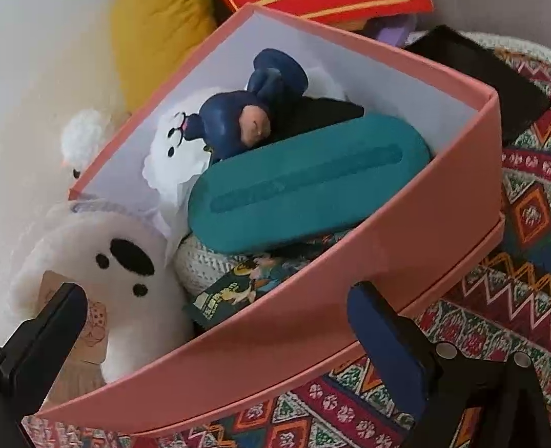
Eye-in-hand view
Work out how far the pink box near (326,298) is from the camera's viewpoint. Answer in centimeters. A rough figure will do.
Around 13 centimeters
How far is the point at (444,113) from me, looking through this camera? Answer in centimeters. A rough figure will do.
Around 13 centimeters
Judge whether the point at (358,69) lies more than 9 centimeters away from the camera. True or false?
True
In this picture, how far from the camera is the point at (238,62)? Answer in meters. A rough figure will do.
Around 0.32 meters
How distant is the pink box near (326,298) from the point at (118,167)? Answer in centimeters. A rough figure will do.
Around 33 centimeters
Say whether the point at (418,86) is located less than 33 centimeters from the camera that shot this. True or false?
True
